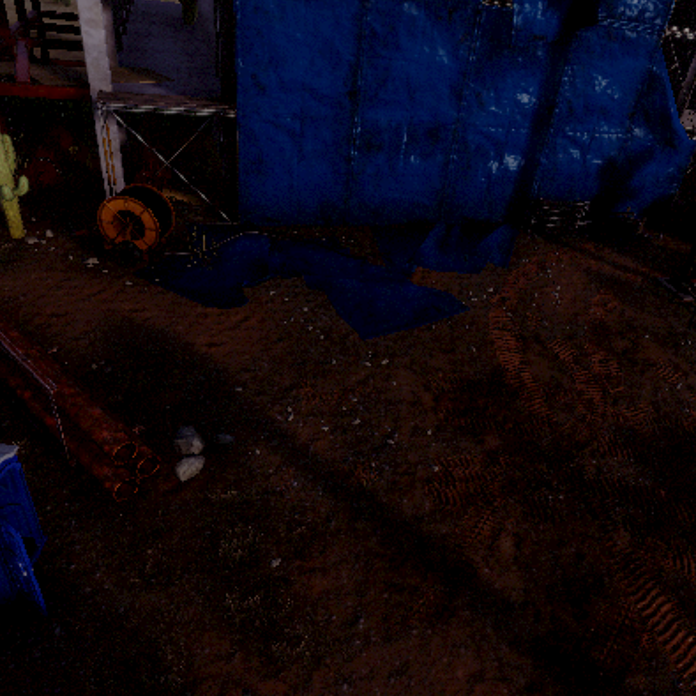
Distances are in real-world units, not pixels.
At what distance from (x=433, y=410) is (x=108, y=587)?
7.46m

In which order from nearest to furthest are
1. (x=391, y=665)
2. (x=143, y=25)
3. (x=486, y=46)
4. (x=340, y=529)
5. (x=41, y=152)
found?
(x=391, y=665), (x=340, y=529), (x=486, y=46), (x=41, y=152), (x=143, y=25)

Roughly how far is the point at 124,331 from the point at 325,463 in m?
6.70

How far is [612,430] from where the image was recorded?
537 inches

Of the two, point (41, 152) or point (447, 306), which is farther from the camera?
point (41, 152)

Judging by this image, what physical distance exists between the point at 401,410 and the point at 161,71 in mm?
17763

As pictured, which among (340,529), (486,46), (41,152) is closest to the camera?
(340,529)

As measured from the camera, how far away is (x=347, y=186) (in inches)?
818

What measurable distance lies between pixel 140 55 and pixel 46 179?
25.9 feet

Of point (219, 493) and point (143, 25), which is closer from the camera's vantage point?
point (219, 493)

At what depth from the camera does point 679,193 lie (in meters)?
27.4

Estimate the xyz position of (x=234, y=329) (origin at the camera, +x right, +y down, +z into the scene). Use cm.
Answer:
(-298, -53, 1556)

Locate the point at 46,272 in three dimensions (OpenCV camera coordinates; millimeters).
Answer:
(-8467, -2185, 17006)

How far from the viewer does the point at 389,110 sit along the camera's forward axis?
19443 mm

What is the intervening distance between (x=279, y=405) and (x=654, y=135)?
20367 mm

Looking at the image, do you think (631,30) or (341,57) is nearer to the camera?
(341,57)

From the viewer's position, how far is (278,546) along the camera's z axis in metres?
10.3

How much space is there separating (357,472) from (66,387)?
5951 mm

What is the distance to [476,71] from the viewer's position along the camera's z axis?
1934cm

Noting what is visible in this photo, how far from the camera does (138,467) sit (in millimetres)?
10915

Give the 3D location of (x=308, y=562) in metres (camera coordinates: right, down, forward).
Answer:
(-0.64, 3.69, 10.10)

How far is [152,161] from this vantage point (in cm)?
2168

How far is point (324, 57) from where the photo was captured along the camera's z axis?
1793cm
